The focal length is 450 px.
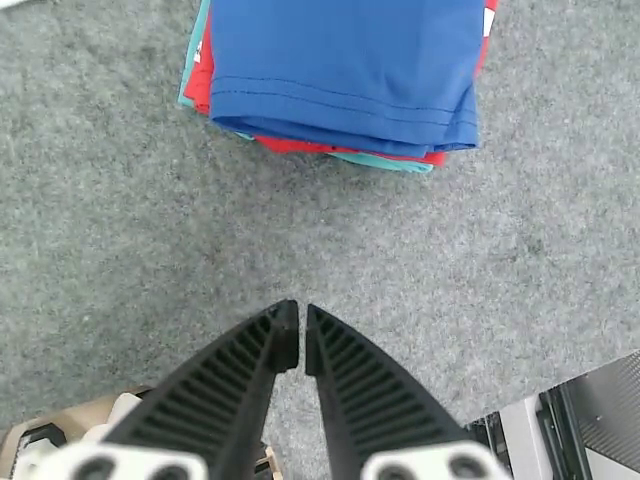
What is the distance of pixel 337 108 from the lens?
20.9 cm

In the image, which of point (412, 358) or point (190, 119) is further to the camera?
point (412, 358)

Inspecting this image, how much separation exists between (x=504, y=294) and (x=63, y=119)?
287 mm

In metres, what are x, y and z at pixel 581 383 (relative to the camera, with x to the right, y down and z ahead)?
(0.594, 0.338, 1.069)

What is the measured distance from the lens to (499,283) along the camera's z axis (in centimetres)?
31.1

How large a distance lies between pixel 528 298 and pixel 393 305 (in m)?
0.103

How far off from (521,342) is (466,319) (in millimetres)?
48

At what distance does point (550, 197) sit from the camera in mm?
320

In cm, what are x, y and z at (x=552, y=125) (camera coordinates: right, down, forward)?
(15.7, -8.1, 31.8)

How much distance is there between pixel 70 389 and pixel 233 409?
0.618ft

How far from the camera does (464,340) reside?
304mm

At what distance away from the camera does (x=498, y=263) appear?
310 mm

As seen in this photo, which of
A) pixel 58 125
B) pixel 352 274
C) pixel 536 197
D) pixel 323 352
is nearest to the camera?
pixel 323 352

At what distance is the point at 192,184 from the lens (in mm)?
250

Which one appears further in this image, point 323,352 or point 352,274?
point 352,274

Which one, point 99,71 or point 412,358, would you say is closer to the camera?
point 99,71

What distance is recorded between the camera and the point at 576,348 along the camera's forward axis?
0.332m

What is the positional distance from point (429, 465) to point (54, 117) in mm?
241

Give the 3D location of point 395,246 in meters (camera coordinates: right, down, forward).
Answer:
(0.042, 0.004, 0.287)

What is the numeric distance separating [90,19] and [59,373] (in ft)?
0.601

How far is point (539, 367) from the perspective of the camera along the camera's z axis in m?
0.323

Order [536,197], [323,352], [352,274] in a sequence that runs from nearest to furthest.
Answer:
1. [323,352]
2. [352,274]
3. [536,197]

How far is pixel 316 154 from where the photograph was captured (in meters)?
0.270
